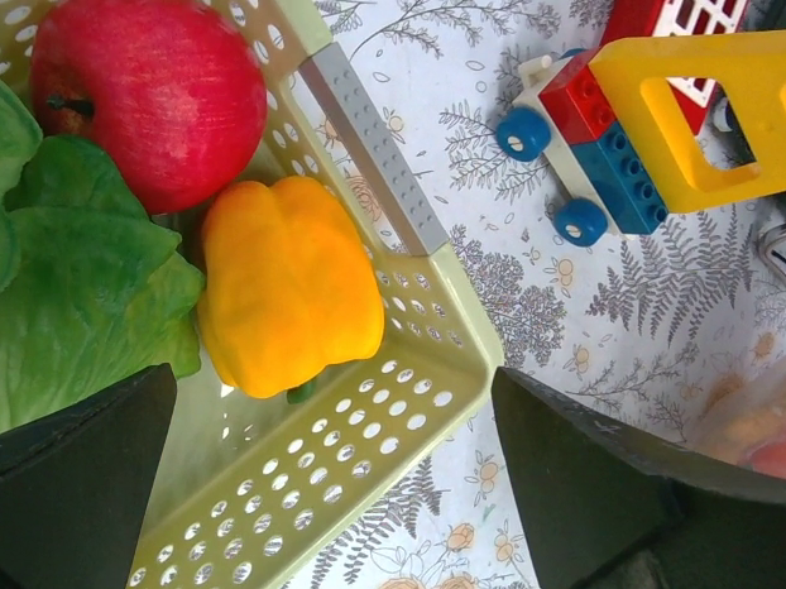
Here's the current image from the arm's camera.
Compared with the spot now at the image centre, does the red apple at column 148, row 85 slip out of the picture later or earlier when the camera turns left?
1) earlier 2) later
2)
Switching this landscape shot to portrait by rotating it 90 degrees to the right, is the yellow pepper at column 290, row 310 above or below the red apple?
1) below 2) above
1)
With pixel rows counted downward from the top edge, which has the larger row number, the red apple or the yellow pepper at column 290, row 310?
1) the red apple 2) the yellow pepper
2)
